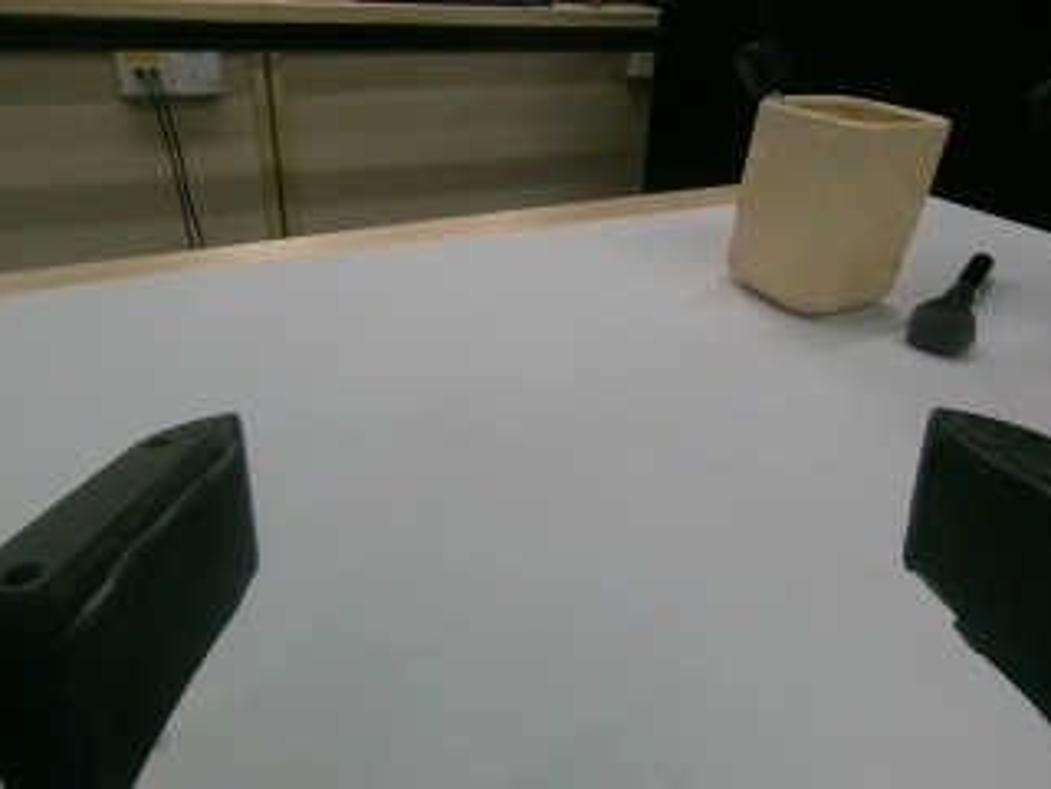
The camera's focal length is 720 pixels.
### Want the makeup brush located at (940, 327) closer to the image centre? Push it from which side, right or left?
right

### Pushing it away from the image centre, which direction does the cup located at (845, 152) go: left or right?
right

